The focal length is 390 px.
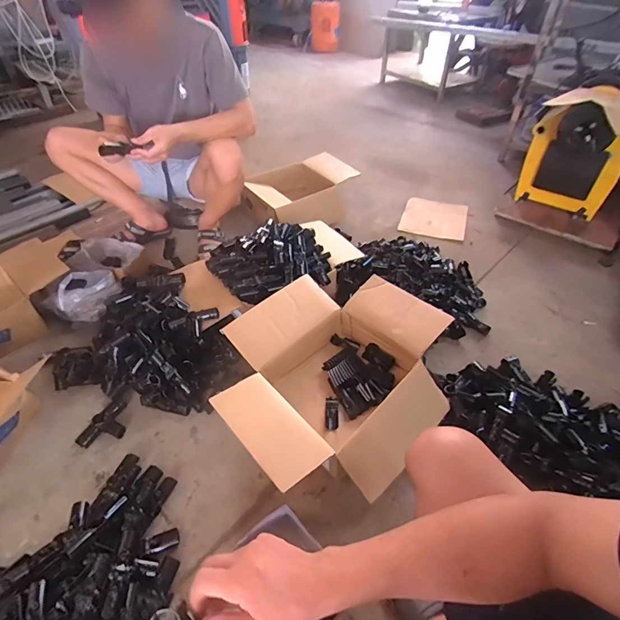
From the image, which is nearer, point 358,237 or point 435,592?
point 435,592

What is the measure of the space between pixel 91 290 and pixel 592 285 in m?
1.704

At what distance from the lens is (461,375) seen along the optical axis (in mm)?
998

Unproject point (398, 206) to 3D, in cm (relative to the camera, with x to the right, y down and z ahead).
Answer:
(41.4, -48.4, 183.3)

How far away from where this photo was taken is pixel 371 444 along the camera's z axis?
0.827m

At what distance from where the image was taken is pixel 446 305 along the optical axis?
124.0 cm

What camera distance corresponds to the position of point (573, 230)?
1.570m

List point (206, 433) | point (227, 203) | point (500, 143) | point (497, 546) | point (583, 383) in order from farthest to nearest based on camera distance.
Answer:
point (500, 143) → point (227, 203) → point (583, 383) → point (206, 433) → point (497, 546)

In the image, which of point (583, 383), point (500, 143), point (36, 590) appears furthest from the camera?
point (500, 143)

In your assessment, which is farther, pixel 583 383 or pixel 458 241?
pixel 458 241

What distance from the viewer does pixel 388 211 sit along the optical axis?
1.775 metres

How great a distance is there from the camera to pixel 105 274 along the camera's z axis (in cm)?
121.7

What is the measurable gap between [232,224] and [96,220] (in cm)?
57.4

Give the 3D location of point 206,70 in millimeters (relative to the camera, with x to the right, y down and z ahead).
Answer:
(-319, -738, 1215)

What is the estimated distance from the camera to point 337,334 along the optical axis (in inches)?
44.05

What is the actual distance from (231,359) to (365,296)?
1.290 feet

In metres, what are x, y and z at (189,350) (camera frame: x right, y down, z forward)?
(-0.310, 0.104, 1.011)

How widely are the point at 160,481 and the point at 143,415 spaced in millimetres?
191

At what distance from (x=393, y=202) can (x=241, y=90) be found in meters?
0.891

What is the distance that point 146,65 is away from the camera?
1211mm

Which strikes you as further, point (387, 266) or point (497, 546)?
point (387, 266)

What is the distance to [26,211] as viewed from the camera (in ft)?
5.033

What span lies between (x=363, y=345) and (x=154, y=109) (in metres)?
1.034
